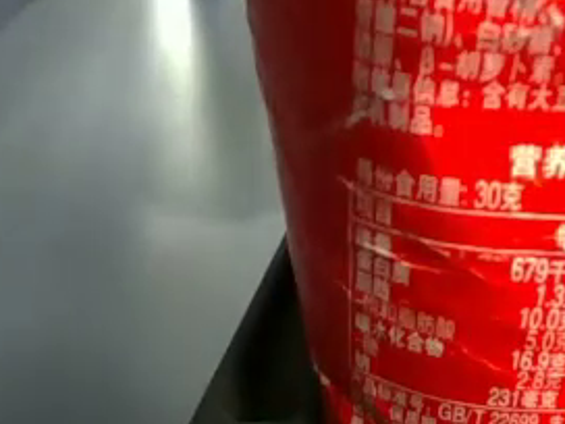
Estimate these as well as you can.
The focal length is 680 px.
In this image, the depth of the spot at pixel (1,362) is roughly 22.7 centimeters.
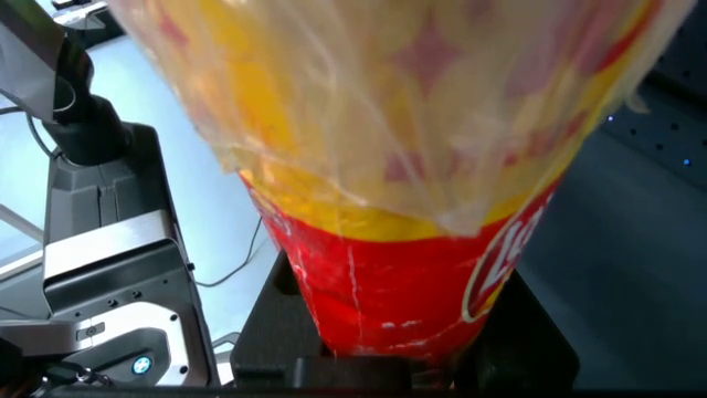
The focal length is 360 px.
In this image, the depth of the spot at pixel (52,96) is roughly 41.8 centimeters.
